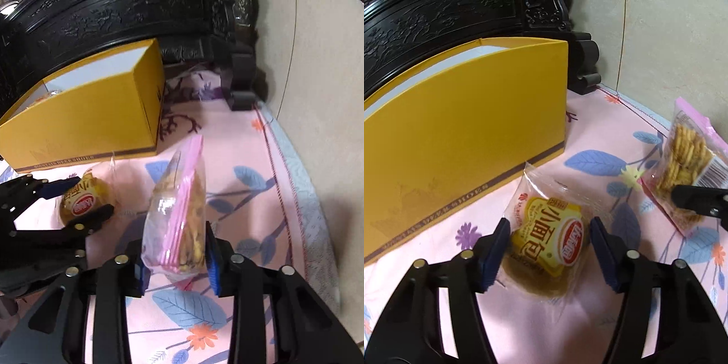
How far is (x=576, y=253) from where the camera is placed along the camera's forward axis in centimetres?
9.9

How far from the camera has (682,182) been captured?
9.6cm

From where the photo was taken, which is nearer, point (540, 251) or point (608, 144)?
point (540, 251)

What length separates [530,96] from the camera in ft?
0.367

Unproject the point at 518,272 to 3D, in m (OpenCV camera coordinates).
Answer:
(-0.017, 0.056, 0.094)

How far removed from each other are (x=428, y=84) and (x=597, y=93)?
29.1cm

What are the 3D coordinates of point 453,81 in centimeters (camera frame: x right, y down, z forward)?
(-5.2, -5.5, 7.4)

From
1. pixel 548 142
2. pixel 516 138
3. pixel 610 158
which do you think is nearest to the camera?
pixel 516 138

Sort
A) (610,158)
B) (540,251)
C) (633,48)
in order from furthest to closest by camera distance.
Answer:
(633,48) → (610,158) → (540,251)

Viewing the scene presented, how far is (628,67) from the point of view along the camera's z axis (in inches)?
9.44

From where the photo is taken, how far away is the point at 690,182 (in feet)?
0.296

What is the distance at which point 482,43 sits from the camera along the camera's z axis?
207mm

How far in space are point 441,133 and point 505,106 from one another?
0.151ft

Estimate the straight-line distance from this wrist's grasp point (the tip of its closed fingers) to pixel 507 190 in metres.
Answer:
0.055

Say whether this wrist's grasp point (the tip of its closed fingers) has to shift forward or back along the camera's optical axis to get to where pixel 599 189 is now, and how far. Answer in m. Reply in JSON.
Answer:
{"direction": "forward", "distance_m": 0.027}

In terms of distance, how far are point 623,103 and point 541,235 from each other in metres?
0.269

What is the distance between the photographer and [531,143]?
5.81 inches

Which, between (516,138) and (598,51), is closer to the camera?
(516,138)

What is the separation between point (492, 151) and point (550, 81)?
70 mm

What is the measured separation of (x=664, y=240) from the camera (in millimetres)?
121

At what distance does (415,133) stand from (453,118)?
2.6 cm

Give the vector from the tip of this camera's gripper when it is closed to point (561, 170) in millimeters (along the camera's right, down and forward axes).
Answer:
(14, -44, 43)

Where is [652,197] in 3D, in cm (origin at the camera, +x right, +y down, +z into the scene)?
(10.6, 1.6, 14.8)

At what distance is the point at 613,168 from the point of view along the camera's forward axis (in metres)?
0.172

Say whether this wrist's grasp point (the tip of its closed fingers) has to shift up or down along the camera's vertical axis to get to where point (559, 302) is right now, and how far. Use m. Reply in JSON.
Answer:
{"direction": "down", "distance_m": 0.056}

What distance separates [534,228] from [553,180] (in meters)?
0.070

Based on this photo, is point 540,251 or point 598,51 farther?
point 598,51
